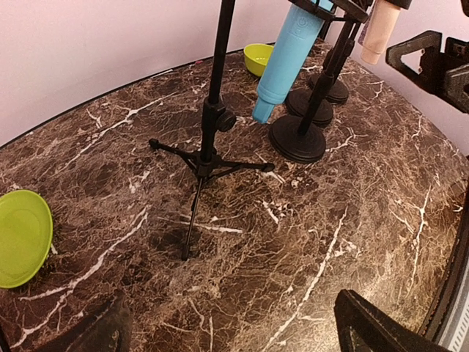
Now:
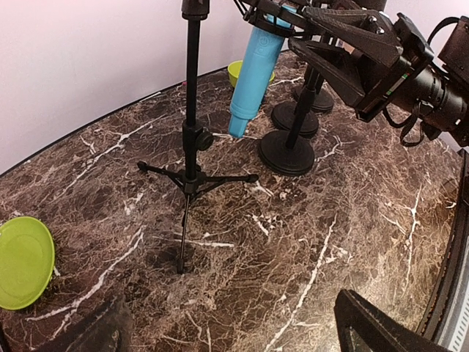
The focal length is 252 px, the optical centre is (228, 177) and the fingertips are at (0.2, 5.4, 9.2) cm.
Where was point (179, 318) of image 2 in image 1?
[181, 305]
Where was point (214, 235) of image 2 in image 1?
[222, 219]
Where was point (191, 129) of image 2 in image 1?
[213, 107]
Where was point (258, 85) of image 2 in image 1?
[291, 68]
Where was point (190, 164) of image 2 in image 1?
[206, 146]
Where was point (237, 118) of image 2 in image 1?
[263, 102]
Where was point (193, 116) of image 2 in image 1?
[216, 94]
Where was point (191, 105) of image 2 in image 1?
[217, 82]
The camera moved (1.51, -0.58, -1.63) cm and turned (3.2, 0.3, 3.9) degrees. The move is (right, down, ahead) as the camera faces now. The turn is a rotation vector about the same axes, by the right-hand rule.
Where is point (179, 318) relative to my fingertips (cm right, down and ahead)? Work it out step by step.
In image 1: (181, 305)
Lens distortion: too large to triangulate
Depth by eye ~ 27.6 cm
Right of the camera ~ -6.1 cm
Down from the camera ~ 17.6 cm
From the fingertips = (right, down, depth) - fingertips = (-6.1, 17.6, 27.6) - (0.2, 5.4, 9.2) = (-6.3, 12.2, 18.4) cm
Is that point where the fingertips would close? no
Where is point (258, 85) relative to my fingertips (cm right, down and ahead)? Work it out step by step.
In image 1: (291, 68)
Lens distortion: too large to triangulate
Depth by eye ~ 24.4 cm
Right of the camera ~ 3.0 cm
Down from the camera ~ -9.3 cm
From the fingertips = (right, down, depth) - fingertips = (3.0, -9.3, 24.4) - (0.2, 5.4, 9.2) = (2.8, -14.7, 15.2) cm
Is that point where the fingertips would close? no
